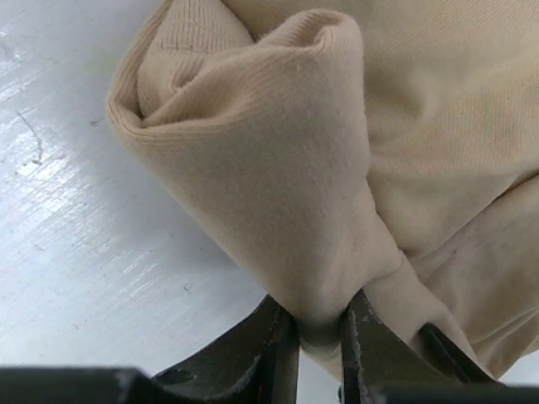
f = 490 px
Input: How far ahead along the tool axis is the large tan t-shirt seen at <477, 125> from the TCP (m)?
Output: About 0.038 metres
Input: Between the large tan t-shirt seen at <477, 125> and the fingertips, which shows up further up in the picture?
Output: The large tan t-shirt seen at <477, 125>
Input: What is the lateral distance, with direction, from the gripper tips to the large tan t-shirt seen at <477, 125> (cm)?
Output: 4.6 centimetres right
